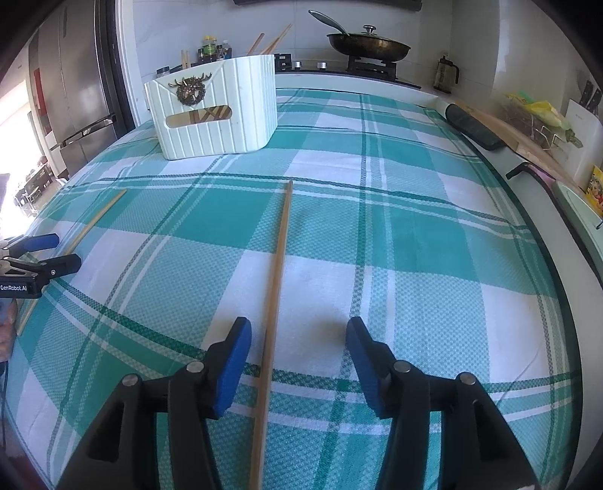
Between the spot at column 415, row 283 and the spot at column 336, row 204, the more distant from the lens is the spot at column 336, row 204.
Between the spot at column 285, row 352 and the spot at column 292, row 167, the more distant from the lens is the spot at column 292, row 167.
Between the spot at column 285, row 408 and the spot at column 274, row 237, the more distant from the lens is the spot at column 274, row 237.
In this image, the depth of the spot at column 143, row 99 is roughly 57.9 cm.
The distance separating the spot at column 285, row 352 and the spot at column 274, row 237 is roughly 8.4 cm.
